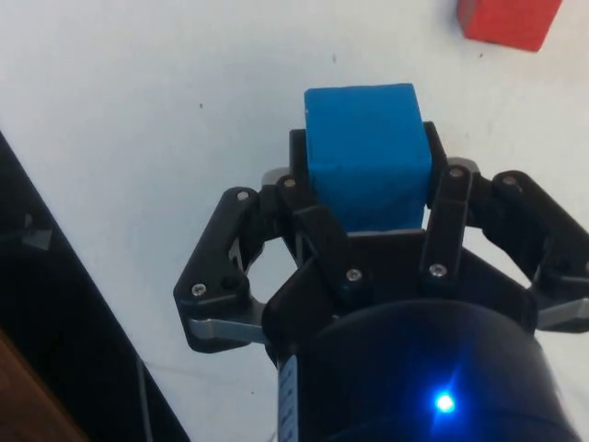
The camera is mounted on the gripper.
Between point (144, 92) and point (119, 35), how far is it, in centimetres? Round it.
roughly 5 centimetres
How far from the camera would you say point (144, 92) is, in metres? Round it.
Estimated at 0.45 metres.
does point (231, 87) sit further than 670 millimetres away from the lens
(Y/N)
N
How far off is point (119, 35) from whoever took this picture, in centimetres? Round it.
42 centimetres.
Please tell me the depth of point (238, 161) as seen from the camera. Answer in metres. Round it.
0.48 metres, roughly.
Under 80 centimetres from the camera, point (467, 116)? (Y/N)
Y
